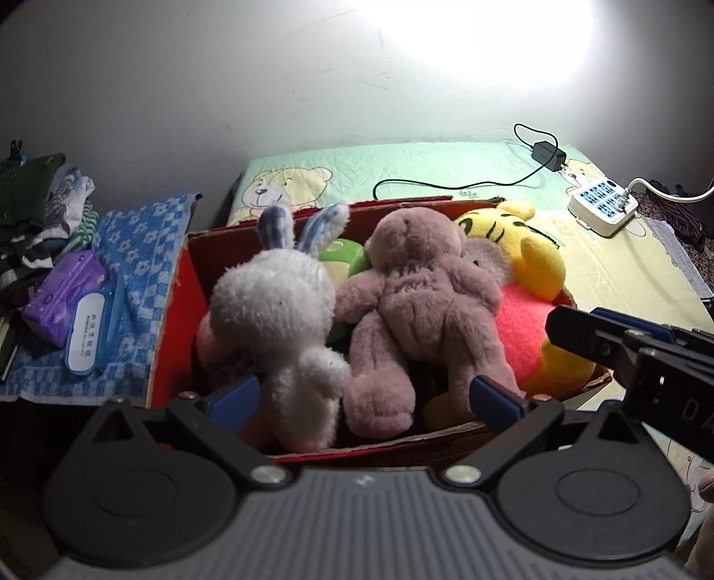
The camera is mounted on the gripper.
Depth estimate for the rabbit, please. If it isn't there, say "n/a". Answer: About 158 millimetres
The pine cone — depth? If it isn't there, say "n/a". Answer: n/a
